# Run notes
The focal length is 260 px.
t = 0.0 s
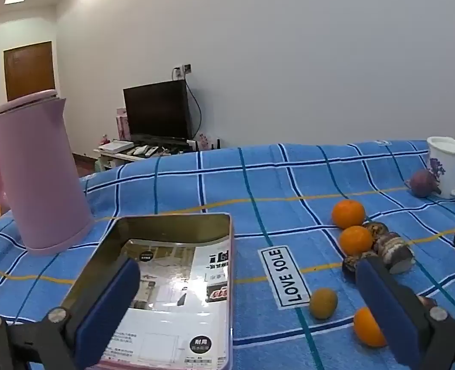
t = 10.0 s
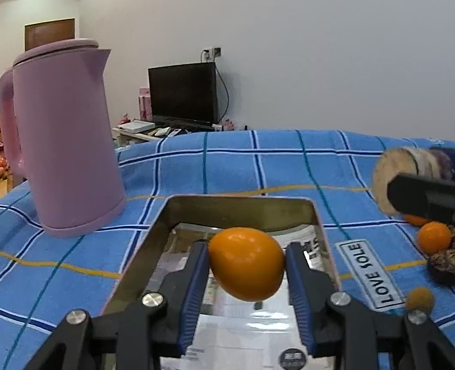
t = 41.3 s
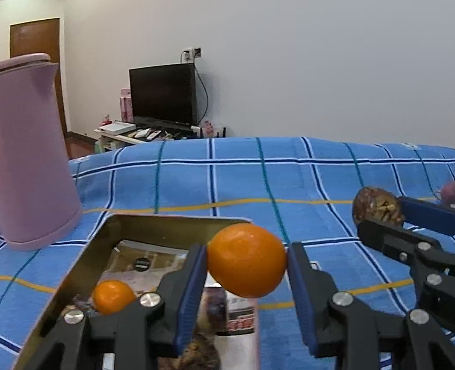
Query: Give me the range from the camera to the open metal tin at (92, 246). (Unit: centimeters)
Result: 20.8 centimetres
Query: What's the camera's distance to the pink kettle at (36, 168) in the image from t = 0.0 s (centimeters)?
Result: 28.7 centimetres
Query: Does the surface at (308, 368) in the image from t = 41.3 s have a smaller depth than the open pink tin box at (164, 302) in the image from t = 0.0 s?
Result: Yes
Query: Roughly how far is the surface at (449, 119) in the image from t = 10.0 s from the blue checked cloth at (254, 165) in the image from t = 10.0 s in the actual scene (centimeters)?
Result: 121.4 centimetres
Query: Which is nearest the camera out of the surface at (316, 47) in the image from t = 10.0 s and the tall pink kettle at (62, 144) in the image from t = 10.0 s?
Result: The tall pink kettle at (62, 144) in the image from t = 10.0 s
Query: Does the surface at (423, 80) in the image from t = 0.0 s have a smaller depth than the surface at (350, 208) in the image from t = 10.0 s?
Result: No
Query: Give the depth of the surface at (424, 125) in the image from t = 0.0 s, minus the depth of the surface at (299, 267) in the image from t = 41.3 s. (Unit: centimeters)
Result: 92.4 centimetres
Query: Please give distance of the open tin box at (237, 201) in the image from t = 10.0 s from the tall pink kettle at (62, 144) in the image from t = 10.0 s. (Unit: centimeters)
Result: 20.3 centimetres
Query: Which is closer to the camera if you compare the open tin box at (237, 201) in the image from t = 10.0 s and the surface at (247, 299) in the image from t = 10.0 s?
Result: The surface at (247, 299) in the image from t = 10.0 s
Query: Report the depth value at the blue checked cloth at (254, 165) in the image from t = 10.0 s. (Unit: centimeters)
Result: 37.7 centimetres
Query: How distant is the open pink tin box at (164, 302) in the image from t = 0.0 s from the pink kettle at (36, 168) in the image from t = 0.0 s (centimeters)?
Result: 24.6 centimetres
